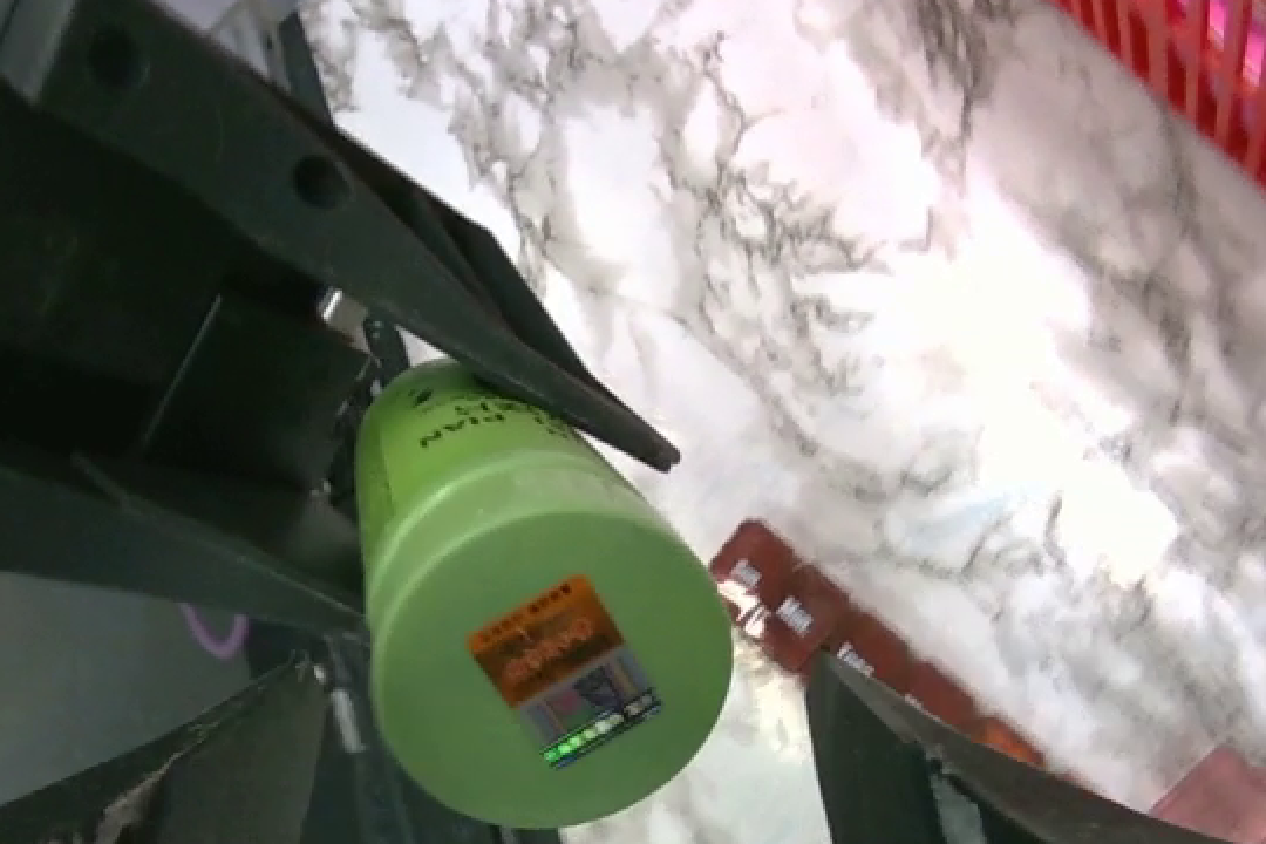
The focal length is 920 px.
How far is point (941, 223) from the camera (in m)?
0.37
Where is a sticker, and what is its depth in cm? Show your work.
Position in the image: (556, 659)
Endpoints: (509, 706), (621, 639)
Span in the image = sqrt((621 - 509)^2 + (706 - 639)^2) = 131 px
Actual span ≈ 1.8 cm
Distance = focal length * actual span / span in the image = 920 * 1.8 / 131 = 12.6 cm
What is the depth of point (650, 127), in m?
0.45
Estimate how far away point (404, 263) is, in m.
0.16
